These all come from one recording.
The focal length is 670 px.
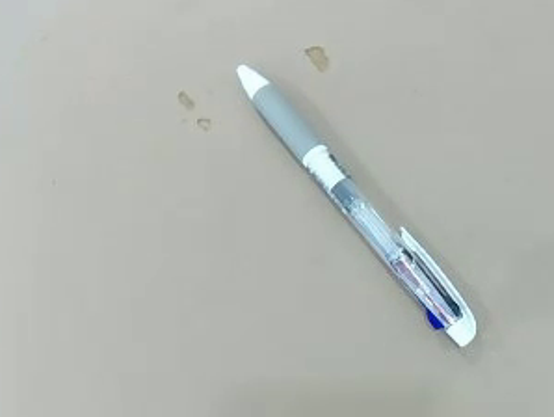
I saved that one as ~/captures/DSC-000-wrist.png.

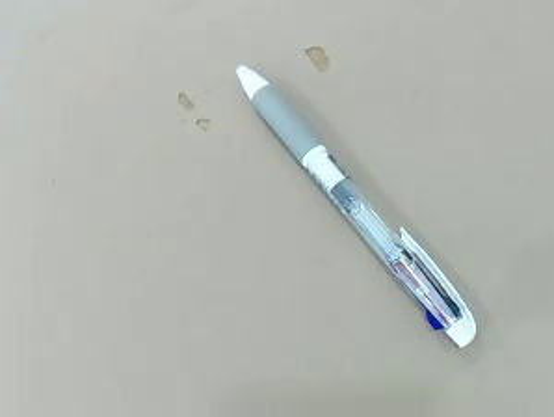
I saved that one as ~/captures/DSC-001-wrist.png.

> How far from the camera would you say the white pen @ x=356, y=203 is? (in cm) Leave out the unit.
24.6
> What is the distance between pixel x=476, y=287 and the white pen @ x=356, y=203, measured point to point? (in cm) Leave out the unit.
5.4
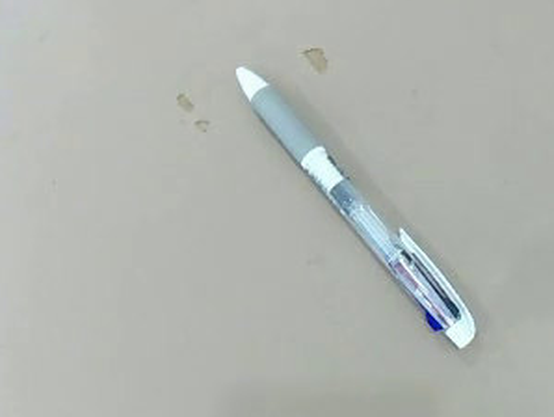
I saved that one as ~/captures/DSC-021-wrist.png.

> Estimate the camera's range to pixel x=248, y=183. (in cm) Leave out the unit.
26.7
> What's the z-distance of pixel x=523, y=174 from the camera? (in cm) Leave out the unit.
24.0
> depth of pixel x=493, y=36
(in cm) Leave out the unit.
25.6
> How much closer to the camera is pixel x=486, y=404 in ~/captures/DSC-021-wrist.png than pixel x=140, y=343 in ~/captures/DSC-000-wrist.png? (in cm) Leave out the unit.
3.9
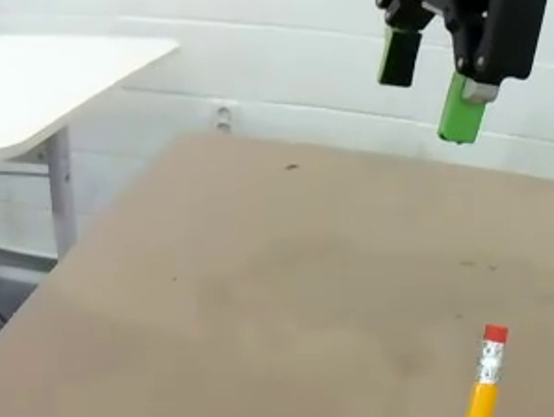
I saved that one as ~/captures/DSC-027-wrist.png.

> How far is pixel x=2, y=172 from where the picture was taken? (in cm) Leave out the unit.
197.1
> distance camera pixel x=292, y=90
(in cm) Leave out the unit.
164.9
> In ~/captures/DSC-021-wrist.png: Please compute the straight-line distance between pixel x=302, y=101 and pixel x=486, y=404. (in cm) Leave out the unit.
13.7
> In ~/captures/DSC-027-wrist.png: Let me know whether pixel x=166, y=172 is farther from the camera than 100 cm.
no
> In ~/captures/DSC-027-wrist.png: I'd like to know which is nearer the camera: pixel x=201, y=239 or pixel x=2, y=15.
pixel x=201, y=239
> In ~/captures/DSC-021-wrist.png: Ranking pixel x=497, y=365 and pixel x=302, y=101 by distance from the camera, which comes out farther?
pixel x=302, y=101
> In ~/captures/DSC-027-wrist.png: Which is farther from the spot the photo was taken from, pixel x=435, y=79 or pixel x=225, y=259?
pixel x=435, y=79
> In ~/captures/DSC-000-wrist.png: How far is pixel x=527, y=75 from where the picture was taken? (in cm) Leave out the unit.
24.9
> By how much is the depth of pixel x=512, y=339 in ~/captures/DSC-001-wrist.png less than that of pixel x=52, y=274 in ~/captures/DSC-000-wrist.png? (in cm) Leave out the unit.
5.4
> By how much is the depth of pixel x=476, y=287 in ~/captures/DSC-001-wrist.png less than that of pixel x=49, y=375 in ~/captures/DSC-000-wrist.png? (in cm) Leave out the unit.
3.7
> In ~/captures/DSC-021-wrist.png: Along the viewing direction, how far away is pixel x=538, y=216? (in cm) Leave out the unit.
23.5
